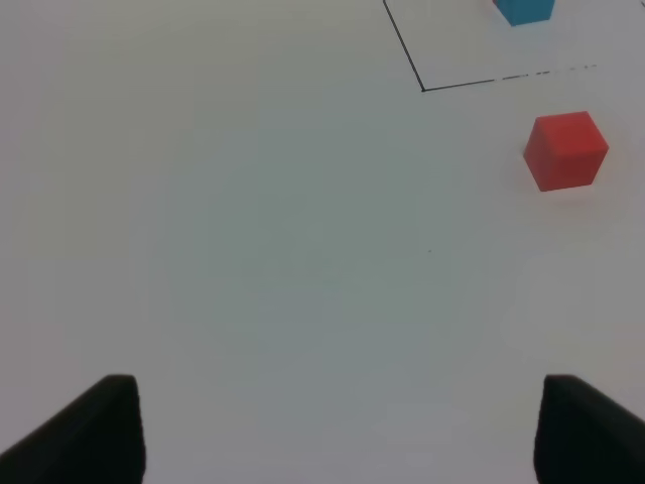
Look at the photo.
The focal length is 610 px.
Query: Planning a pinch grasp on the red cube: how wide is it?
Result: Approx. 0.06 meters
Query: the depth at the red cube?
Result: Approx. 0.43 meters
